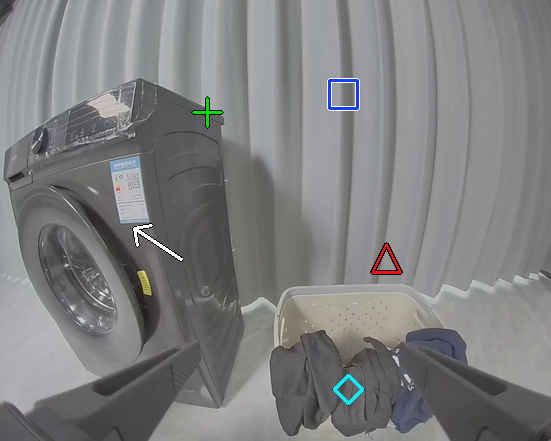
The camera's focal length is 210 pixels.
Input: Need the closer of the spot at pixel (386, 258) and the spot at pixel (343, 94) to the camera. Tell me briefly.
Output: The spot at pixel (343, 94), by the look of it.
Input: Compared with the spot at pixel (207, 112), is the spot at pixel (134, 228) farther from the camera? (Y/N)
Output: N.
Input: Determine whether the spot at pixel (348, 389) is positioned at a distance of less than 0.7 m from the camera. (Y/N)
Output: Y.
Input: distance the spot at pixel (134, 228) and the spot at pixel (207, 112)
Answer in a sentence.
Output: They're about 0.367 m apart.
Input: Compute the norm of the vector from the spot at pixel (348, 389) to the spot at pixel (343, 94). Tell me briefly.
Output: 0.873 m
